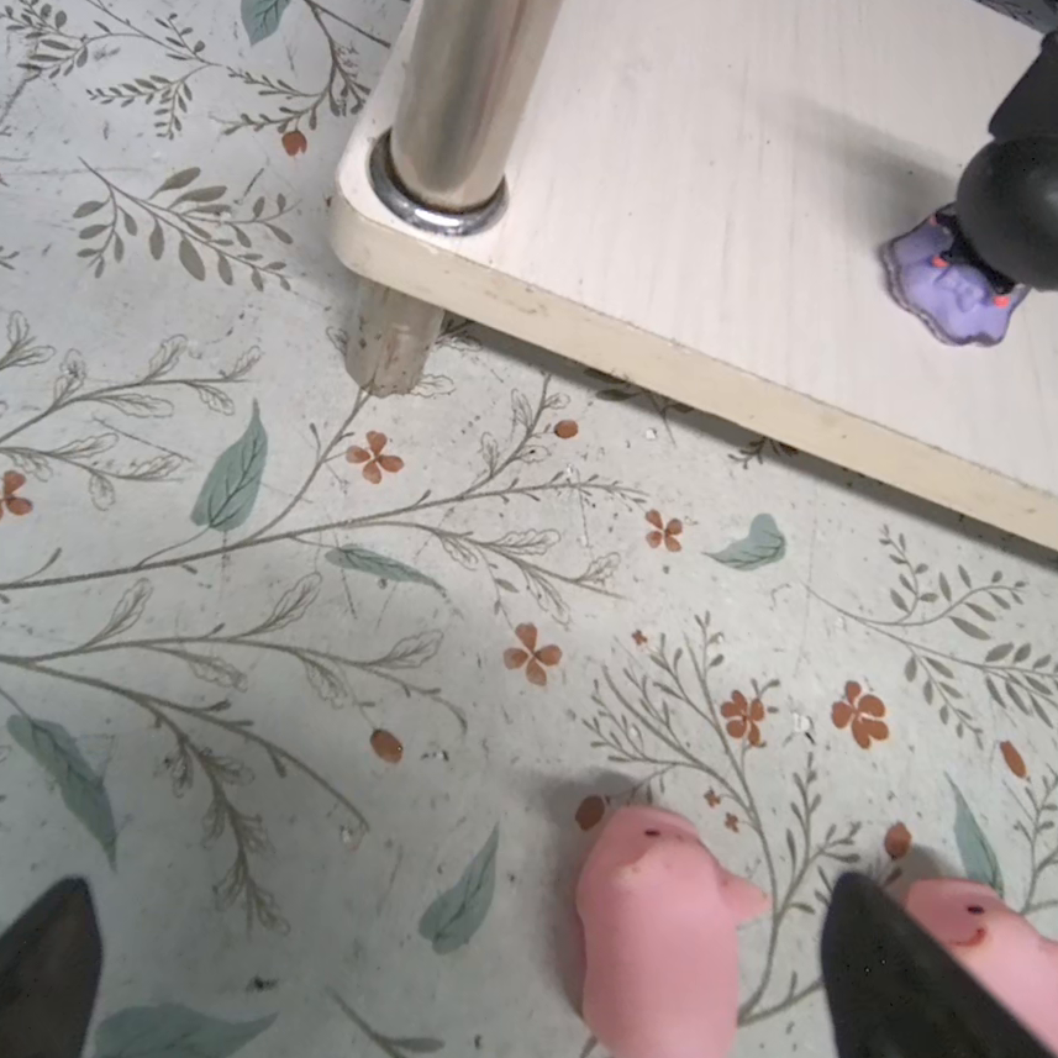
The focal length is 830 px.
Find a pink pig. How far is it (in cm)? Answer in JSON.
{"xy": [659, 899], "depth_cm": 16.2}
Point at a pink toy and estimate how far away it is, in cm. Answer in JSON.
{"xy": [1021, 966], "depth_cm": 17.6}
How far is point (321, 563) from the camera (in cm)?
20.2
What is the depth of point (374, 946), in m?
0.17
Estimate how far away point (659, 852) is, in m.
0.17
